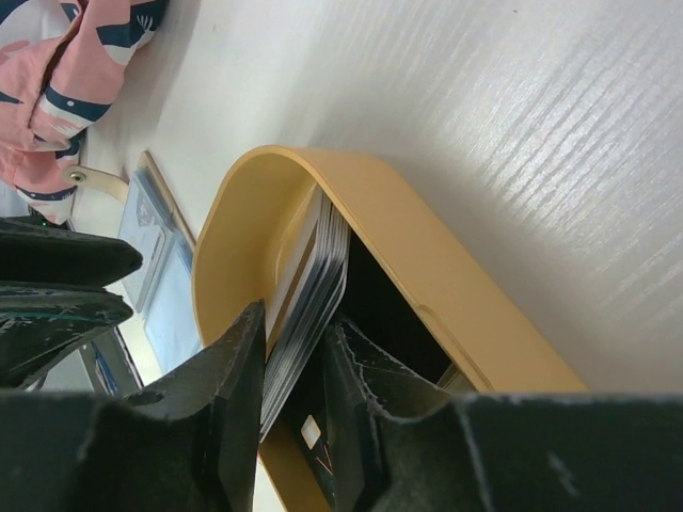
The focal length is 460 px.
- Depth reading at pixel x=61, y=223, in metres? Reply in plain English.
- Seen from the camera, pixel x=61, y=223 lies at a depth of 0.456 m.
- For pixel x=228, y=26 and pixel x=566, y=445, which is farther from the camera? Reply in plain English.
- Of pixel x=228, y=26 and pixel x=566, y=445, the one with the larger depth is pixel x=228, y=26.
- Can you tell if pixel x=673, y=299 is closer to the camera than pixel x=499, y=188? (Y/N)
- Y
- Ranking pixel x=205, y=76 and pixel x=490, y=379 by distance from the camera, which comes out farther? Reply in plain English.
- Of pixel x=205, y=76 and pixel x=490, y=379, the one with the larger depth is pixel x=205, y=76.
